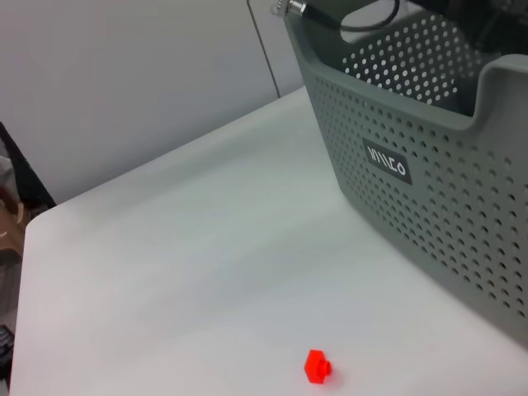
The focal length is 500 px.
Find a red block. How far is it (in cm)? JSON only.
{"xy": [318, 365], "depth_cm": 32.9}
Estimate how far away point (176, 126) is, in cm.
78.7
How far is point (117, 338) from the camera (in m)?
0.444
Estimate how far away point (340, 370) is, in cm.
33.7
